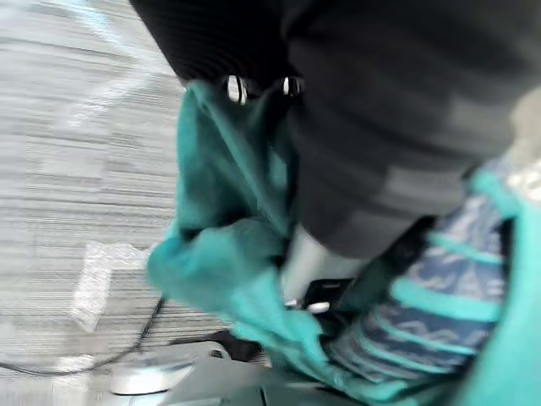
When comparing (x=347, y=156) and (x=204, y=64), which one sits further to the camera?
(x=204, y=64)

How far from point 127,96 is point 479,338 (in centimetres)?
83.8

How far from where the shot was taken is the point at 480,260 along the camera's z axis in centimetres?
7.2

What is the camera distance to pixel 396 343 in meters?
0.08

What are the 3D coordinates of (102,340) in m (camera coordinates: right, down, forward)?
(-0.373, 0.276, 0.544)

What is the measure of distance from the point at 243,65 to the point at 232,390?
16.1 cm

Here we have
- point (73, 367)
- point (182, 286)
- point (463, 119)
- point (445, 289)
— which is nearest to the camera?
point (463, 119)

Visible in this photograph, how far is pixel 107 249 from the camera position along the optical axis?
58.4 centimetres

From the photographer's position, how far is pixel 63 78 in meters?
0.65

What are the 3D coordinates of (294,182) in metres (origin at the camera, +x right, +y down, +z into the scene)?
(0.005, -0.009, 0.079)

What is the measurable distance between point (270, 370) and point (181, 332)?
53.0 centimetres

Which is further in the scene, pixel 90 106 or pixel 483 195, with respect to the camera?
pixel 90 106

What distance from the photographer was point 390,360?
0.281 feet

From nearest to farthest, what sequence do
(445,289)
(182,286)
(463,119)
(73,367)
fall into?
(463,119) → (445,289) → (182,286) → (73,367)

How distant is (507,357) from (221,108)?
120 mm

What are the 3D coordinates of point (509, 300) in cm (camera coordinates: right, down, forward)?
(6.9, 2.7, 7.6)

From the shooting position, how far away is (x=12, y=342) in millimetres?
498

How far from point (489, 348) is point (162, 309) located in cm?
64.0

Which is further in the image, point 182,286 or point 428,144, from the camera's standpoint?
point 182,286

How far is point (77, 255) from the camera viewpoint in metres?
0.56

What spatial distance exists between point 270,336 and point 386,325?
0.05m

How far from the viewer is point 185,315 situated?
60.2cm

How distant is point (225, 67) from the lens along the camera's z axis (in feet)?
0.28
